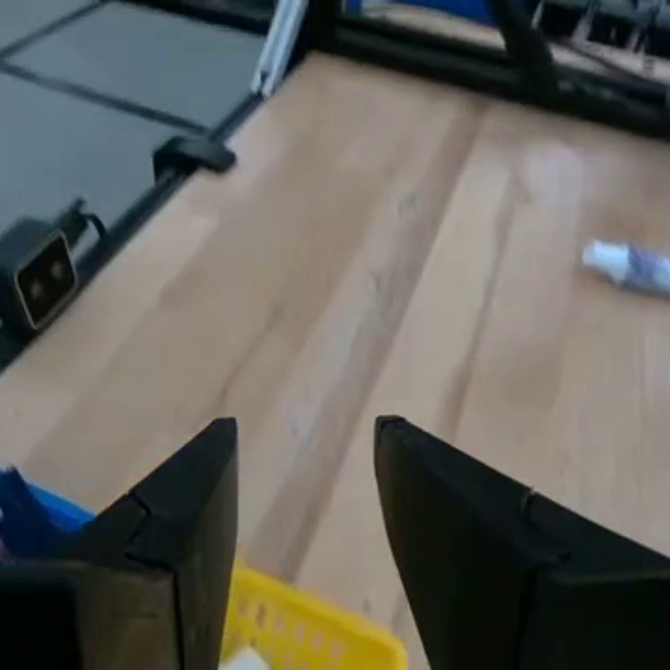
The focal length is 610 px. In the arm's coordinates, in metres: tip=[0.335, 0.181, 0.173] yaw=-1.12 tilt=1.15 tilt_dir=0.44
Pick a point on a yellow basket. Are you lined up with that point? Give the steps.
Yellow basket: pixel (308, 635)
Where the gripper would land if lowered straight down: below the picture
Gap right in the picture ≈ 0.014 m
Gap up in the picture ≈ 0.010 m
Picture right, in the arm's axes = (cos(yaw), sin(yaw)) = (cos(-1.12), sin(-1.12)) = (0.436, -0.900)
Picture up, in the arm's axes = (-sin(yaw), cos(yaw)) = (0.900, 0.436)
Move = gap right * picture right + gap up * picture up = 0.014 * (0.436, -0.900) + 0.010 * (0.900, 0.436) = (0.015, -0.008) m
Goal = tip + move = (0.335, 0.181) + (0.015, -0.008) = (0.350, 0.173) m
Length of the move = sqrt(0.015^2 + (-0.008)^2) = 0.017 m
Lined up (within 0.02 m)? 0.017 < 0.02, so yes
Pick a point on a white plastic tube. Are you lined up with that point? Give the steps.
White plastic tube: pixel (643, 270)
Where the gripper would land if lowered straight down: below the picture
Gap right in the picture ≈ 0.254 m
Gap up in the picture ≈ 0.247 m
Picture right, in the arm's axes = (cos(yaw), sin(yaw)) = (cos(-1.12), sin(-1.12)) = (0.436, -0.900)
Picture up, in the arm's axes = (-sin(yaw), cos(yaw)) = (0.900, 0.436)
Move = gap right * picture right + gap up * picture up = 0.254 * (0.436, -0.900) + 0.247 * (0.900, 0.436) = (0.333, -0.121) m
Goal = tip + move = (0.335, 0.181) + (0.333, -0.121) = (0.668, 0.060) m
Length of the move = sqrt(0.333^2 + (-0.121)^2) = 0.354 m
Lined up (within 0.02 m)? 0.354 >= 0.02, so no
